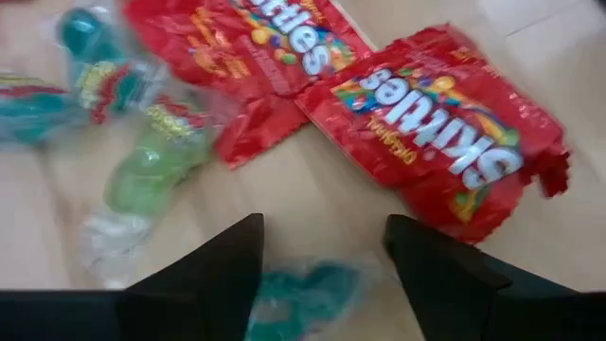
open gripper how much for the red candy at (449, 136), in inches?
2.6 inches.
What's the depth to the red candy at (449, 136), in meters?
0.091 meters.
